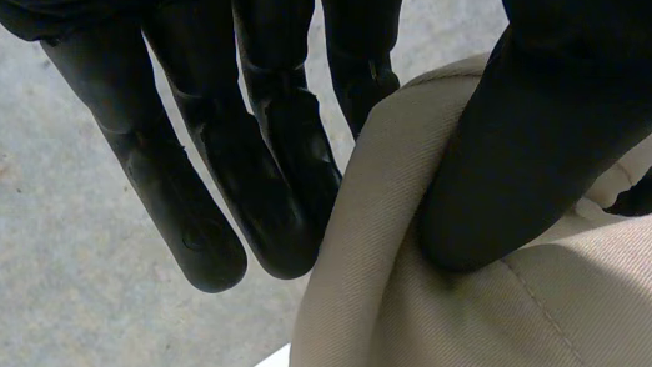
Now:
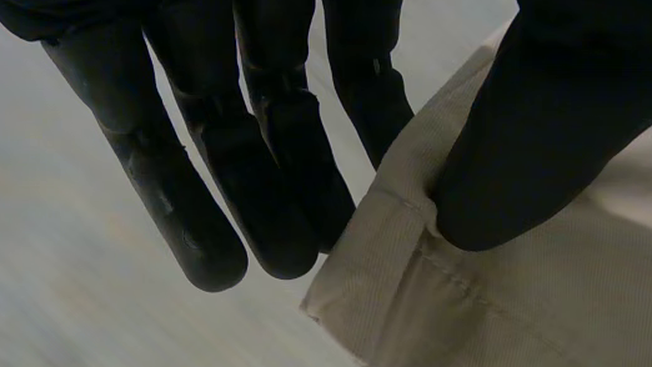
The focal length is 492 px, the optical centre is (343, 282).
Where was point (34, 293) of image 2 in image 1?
out of view
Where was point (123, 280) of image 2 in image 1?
out of view
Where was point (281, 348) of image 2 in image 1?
[101, 353]
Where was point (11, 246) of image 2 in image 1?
out of view
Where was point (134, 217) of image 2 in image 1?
out of view
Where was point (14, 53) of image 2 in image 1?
out of view
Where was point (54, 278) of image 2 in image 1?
out of view
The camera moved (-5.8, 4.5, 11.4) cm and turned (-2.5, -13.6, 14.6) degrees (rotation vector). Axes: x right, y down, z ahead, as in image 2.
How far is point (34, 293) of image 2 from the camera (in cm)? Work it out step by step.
In image 1: out of view, so can't triangulate
Estimated depth ≈ 56.0 cm
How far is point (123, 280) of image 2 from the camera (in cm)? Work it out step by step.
In image 1: out of view, so can't triangulate
Estimated depth ≈ 57.7 cm
